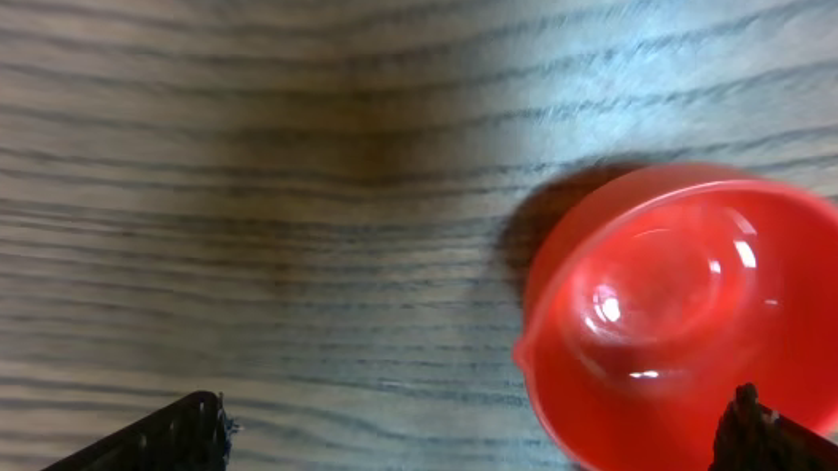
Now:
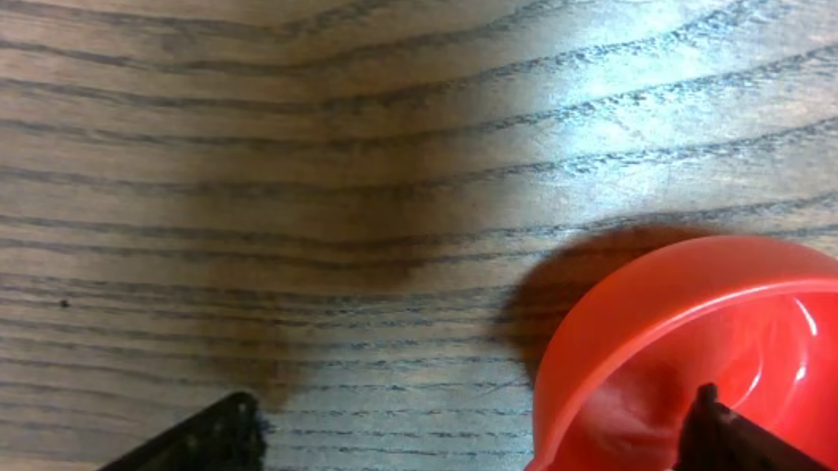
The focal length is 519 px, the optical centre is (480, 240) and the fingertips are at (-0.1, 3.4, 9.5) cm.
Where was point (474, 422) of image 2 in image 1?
[475, 337]
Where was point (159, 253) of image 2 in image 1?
[209, 189]
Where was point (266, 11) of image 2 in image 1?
out of view
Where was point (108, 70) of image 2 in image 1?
[170, 33]
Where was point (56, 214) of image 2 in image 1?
[123, 155]
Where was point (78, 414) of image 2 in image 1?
[139, 330]
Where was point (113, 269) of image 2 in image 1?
[170, 203]
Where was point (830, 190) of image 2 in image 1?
[774, 133]
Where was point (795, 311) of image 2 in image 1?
[729, 217]
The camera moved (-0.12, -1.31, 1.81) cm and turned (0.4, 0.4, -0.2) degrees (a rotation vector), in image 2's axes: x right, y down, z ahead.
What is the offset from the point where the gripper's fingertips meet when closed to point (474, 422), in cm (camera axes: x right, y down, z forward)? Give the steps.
In image 1: (475, 337)
Lens distortion: small
Without the rotation = (475, 337) rotated by (-0.4, -0.4, 0.2) degrees = (471, 341)
Shift in y = 341 − 422 = -81 px
Pixels from centre = 341 − 240 = 101 px
Depth = (focal length × move down − pixels from centre × move ahead) ÷ shift = (519 × (-1.31) − 101 × 1.81) ÷ (-81) = (-679.89 − 182.81) ÷ (-81) = -862.7 ÷ (-81) = 10.7 cm
Right of the camera = (x − centre x) × depth ÷ focal length = (474 − 480) × 10.7 ÷ 519 = -0.1 cm
Down from the camera = (y − centre y) × depth ÷ focal length = (422 − 240) × 10.7 ÷ 519 = 3.8 cm
Offset = (right, down, depth) − fingertips = (-0.1, 3.8, 10.7) − (-0.1, 3.4, 9.5) = (0.0, 0.4, 1.2) cm
Would the fingertips close on that exact spot? maybe
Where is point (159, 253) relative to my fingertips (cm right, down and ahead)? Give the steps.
In image 1: (209, 189)
Lens distortion: small
Without the rotation = (209, 189) rotated by (-0.4, -0.4, 0.2) degrees = (205, 192)
Shift in y = 192 − 253 = -61 px
Pixels from centre = 192 − 240 = -48 px
Depth = (focal length × move down − pixels from centre × move ahead) ÷ shift = (519 × (-1.31) − (-48) × 1.81) ÷ (-61) = (-679.89 − (-86.88)) ÷ (-61) = -593.01 ÷ (-61) = 9.7 cm
Right of the camera = (x − centre x) × depth ÷ focal length = (159 − 480) × 9.7 ÷ 519 = -6.0 cm
Down from the camera = (y − centre y) × depth ÷ focal length = (253 − 240) × 9.7 ÷ 519 = 0.2 cm
Offset = (right, down, depth) − fingertips = (-6.0, 0.2, 9.7) − (-0.1, 3.4, 9.5) = (-5.9, -3.2, 0.2) cm
Would the fingertips close on that exact spot? no
